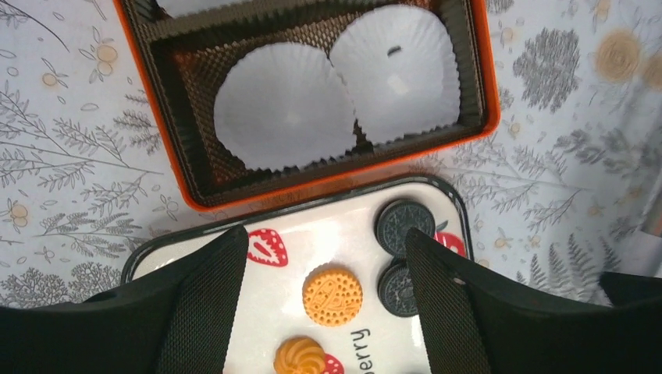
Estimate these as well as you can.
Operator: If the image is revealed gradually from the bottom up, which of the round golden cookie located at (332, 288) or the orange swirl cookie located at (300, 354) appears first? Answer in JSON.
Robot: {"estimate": "the orange swirl cookie"}
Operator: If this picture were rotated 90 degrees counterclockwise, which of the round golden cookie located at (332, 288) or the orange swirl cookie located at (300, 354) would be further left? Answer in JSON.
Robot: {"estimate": "the round golden cookie"}
